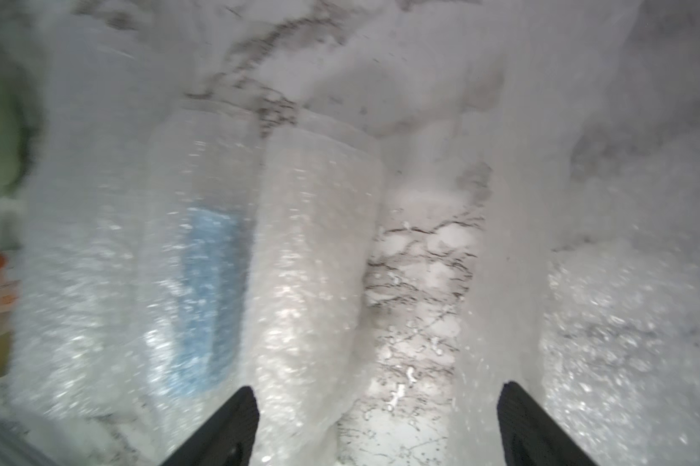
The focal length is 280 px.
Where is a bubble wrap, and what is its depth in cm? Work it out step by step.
Location: (323, 176)
Opposite edges: (247, 306), (359, 314)
Apparent size = sqrt((359 - 247)**2 + (314 - 306)**2) = 112 px
Real size ~ 6.0 cm
Depth = focal length * real size / apparent size = 280 * 6.0 / 112 = 15.0 cm
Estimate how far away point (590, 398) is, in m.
0.17
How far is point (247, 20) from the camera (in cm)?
23.1
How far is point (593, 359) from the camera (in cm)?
16.6
